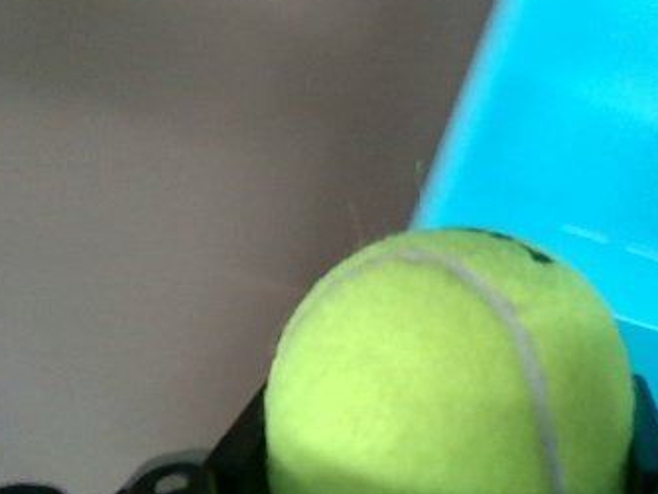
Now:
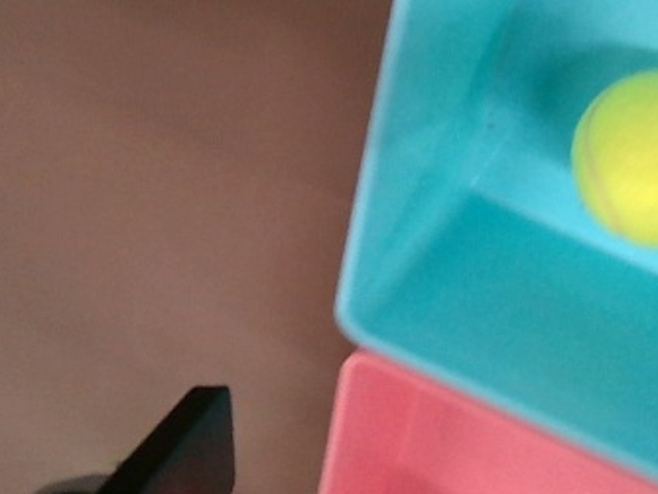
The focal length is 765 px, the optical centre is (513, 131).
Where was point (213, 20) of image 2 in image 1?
[140, 108]
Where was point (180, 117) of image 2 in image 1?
[82, 210]
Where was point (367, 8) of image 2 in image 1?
[323, 92]
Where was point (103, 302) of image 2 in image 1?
out of view
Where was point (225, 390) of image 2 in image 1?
on the gripper
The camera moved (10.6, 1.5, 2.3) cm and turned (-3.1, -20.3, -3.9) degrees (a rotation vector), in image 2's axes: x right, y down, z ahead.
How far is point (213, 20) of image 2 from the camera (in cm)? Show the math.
Match in image 1: (140, 108)
Lens distortion: small
Corrected for the turn = (140, 108) rotated by (3.1, 20.3, 3.9) degrees = (439, 56)
Shift in x = 439 − 213 = 226 px
Pixels from centre = 439 − 513 = -74 px
Depth = (focal length × move right − pixels from centre × move ahead) / shift = (765 × 10.6 − (-74) × 2.3) / 226 = (8109 − (-170.2)) / 226 = 8279.2 / 226 = 36.6 cm
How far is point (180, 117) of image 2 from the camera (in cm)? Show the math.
Match in image 1: (82, 210)
Lens distortion: small
Corrected for the turn = (82, 210) rotated by (3.1, 20.3, 3.9) degrees = (389, 144)
Shift in x = 389 − 180 = 209 px
Pixels from centre = 389 − 513 = -124 px
Depth = (focal length × move right − pixels from centre × move ahead) / shift = (765 × 10.6 − (-124) × 2.3) / 209 = (8109 − (-285.2)) / 209 = 8394.2 / 209 = 40.2 cm
